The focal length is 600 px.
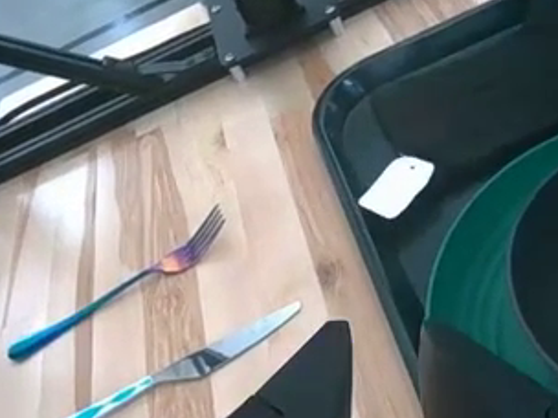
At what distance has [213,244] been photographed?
46.8 centimetres

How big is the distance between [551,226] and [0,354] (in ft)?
1.380

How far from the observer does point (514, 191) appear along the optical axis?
0.347 meters

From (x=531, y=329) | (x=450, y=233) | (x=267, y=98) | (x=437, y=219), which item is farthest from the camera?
(x=267, y=98)

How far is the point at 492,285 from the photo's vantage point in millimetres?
333

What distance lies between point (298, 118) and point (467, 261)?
0.239m

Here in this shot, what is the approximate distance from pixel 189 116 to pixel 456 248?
0.342 meters

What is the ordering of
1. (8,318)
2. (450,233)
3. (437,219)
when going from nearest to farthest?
(450,233), (437,219), (8,318)

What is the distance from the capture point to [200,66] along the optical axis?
613 mm

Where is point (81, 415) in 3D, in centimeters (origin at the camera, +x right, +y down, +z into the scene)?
(-13.1, 13.9, 40.4)

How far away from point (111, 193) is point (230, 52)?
17.6cm

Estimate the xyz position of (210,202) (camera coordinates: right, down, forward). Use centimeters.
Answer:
(-5.6, -0.5, 50.3)

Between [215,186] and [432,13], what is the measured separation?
25.3 centimetres

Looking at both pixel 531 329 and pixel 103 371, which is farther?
pixel 103 371

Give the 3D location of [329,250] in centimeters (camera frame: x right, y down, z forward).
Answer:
(3.6, 2.9, 42.0)

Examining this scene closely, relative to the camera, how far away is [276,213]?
0.464 metres

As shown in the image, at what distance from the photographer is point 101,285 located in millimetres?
490

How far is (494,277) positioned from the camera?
1.100ft

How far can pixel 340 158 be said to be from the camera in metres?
0.455

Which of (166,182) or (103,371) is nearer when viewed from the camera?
(103,371)

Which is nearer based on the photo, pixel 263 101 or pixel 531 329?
pixel 531 329

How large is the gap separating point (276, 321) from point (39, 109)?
453 mm

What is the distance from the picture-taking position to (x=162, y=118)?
2.019ft
